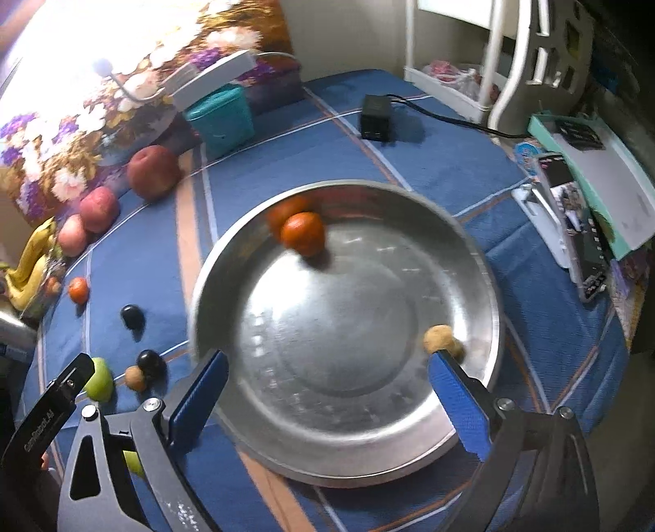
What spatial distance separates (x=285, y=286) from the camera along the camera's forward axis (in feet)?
0.692

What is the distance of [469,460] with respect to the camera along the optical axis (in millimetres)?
135

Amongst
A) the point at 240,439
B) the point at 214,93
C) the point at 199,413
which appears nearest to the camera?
the point at 199,413

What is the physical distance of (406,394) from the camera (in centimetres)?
16.5

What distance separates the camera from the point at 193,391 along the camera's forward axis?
7.6 centimetres

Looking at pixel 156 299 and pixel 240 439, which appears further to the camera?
pixel 156 299

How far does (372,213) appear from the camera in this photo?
0.214 meters

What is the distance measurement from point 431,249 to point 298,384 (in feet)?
0.506

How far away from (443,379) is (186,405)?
0.331ft

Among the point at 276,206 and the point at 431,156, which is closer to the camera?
the point at 276,206

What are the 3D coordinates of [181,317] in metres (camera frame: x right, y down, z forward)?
(-0.137, 0.035, 0.208)

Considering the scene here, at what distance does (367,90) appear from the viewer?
0.336m

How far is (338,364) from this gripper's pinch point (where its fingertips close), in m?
0.059

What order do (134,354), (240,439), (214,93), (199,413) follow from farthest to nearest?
(214,93)
(134,354)
(240,439)
(199,413)

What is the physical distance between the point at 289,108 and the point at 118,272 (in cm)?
35.0

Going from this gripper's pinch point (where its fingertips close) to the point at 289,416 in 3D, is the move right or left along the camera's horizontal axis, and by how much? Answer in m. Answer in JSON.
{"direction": "left", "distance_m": 0.029}

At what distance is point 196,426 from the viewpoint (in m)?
0.071

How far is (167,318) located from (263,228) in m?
0.131

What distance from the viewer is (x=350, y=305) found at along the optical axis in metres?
0.198

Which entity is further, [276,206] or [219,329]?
[276,206]

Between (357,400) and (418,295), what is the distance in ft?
0.315

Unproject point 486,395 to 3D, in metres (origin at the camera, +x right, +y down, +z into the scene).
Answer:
(0.056, 0.040, 0.068)

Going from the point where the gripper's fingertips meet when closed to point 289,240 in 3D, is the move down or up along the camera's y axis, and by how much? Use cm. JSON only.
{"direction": "up", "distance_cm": 7.0}

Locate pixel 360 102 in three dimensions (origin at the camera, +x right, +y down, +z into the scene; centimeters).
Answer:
(5.4, -28.0, 31.8)

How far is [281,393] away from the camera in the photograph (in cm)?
17.7

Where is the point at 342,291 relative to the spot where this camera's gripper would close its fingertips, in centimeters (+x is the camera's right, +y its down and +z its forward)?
(1.2, -2.8, 7.5)

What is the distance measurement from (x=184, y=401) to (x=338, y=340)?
133 millimetres
